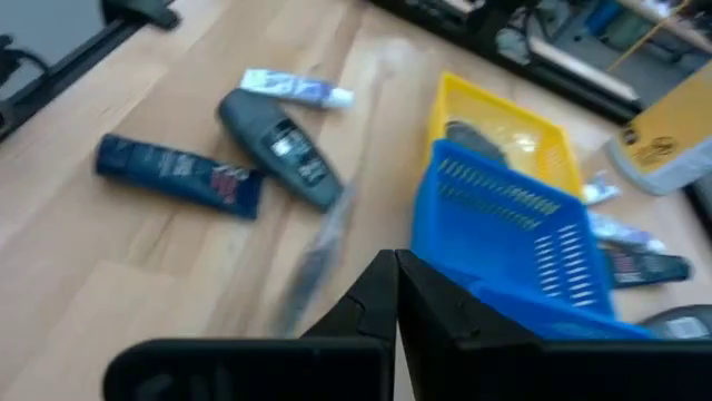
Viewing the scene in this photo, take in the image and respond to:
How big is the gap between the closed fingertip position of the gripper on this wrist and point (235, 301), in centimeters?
14.7

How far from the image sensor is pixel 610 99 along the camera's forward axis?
60.4cm

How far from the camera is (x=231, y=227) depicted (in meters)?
0.247

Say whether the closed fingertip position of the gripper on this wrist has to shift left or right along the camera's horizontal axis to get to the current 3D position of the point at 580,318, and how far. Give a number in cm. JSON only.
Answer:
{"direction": "right", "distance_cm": 13.8}

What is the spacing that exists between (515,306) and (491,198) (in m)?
0.112

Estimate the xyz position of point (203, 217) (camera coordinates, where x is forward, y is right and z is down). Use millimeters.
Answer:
(243, -105, 10)

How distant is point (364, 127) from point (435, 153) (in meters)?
0.102

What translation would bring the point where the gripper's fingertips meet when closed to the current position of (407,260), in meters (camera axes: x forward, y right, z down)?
(-0.013, 0.003, -0.003)

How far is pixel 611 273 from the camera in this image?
0.359 metres

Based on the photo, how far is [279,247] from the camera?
0.824 ft

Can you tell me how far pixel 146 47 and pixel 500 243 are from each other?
36.1 cm

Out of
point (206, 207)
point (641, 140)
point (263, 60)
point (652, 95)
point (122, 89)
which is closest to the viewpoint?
point (206, 207)

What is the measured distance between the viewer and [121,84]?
11.01 inches

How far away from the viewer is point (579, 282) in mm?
284

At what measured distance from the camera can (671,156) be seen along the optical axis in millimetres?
457

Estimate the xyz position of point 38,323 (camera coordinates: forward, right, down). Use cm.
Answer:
(17.9, -16.1, 6.1)

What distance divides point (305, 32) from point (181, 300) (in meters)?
0.328

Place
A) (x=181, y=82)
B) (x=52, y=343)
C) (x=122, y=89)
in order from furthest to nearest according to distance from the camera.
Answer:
(x=181, y=82) > (x=122, y=89) > (x=52, y=343)

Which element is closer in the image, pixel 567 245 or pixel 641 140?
pixel 567 245

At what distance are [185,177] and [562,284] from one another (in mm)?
301

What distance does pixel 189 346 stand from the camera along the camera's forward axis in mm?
34

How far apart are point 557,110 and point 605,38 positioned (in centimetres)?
412.7

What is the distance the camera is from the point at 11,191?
0.209 m

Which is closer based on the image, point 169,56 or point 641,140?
point 169,56

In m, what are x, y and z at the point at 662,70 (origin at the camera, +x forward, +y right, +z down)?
(3.979, 3.408, -1.478)

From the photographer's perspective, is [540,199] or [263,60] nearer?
[540,199]

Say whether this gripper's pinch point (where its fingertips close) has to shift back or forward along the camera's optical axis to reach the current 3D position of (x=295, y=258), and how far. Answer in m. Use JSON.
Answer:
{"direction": "forward", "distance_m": 0.142}
